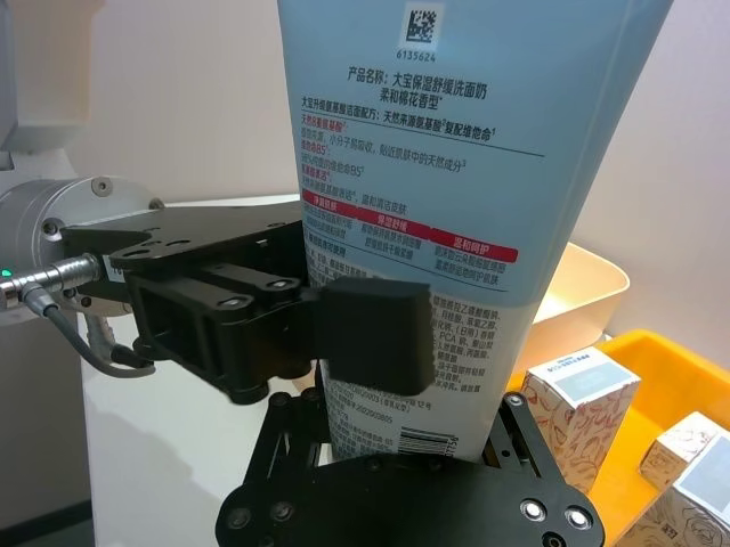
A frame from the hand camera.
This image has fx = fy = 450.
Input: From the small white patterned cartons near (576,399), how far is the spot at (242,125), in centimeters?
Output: Approximately 54.6 cm
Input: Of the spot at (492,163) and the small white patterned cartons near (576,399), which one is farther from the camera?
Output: The small white patterned cartons near (576,399)
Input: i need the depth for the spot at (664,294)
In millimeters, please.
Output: Approximately 444 mm
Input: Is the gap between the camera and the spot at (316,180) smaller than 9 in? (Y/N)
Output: Y
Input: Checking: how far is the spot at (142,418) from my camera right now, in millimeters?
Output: Approximately 323 mm
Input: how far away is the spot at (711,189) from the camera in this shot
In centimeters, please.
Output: Approximately 39.5 cm
